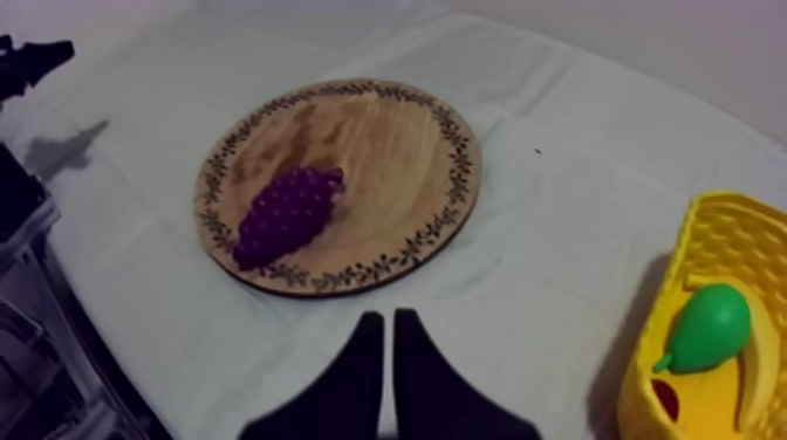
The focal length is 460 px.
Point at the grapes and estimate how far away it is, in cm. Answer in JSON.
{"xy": [283, 213], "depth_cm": 38.3}
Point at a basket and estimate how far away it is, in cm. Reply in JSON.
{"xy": [703, 217], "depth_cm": 31.1}
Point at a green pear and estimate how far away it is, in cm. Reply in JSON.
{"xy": [706, 329], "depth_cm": 29.2}
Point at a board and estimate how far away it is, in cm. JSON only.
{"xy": [375, 141], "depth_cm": 49.6}
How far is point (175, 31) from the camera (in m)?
0.742
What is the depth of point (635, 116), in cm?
51.3
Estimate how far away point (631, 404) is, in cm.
24.7
